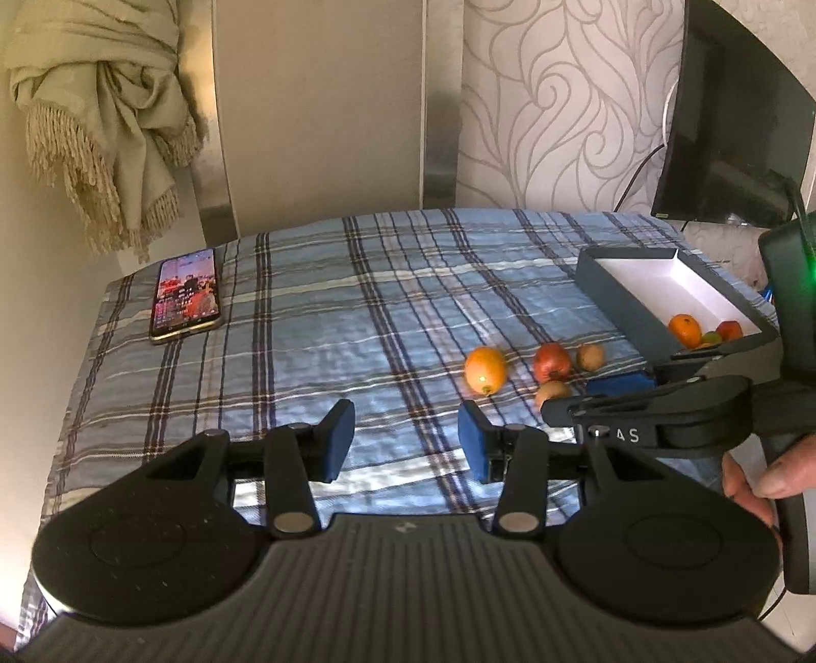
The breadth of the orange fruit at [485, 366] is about 2.9 centimeters.
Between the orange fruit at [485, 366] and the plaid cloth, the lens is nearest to the orange fruit.
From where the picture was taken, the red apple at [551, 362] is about 26.0 centimeters away.
